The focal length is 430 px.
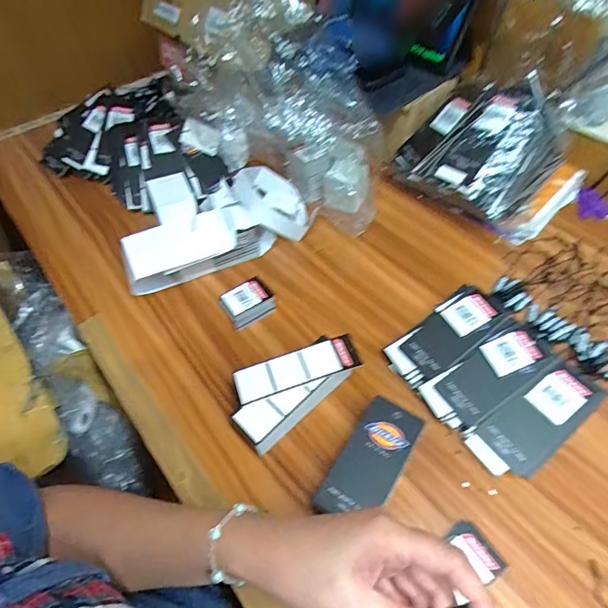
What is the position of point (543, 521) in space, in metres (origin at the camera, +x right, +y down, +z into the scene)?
(0.193, 0.176, 0.344)

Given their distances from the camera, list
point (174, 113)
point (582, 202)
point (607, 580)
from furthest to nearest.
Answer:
point (174, 113) → point (582, 202) → point (607, 580)

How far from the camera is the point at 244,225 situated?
1.671 ft

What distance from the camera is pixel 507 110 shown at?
1.644 feet

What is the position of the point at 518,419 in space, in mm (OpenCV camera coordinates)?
(191, 103, 379)

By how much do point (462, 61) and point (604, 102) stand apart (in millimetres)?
185

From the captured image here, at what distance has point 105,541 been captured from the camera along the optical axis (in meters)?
0.287

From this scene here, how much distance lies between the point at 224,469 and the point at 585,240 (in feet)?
1.640

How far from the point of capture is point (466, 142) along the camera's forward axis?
51.7cm

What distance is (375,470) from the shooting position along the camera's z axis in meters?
0.354

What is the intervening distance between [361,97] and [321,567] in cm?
47.2

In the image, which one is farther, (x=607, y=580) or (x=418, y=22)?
(x=418, y=22)

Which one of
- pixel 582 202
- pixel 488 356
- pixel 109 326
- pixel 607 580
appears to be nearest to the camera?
pixel 607 580

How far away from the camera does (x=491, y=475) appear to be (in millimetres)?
367

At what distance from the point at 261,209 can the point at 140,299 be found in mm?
185

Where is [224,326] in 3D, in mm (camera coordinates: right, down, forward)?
(-89, 24, 472)

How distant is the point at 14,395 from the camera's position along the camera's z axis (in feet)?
1.462

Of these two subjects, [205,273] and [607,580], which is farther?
[205,273]

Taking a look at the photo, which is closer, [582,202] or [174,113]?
[582,202]

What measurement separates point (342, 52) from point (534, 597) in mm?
603

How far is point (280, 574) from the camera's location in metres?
0.239

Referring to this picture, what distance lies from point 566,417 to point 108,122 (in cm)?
71.2

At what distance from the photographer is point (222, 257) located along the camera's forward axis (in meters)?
0.513
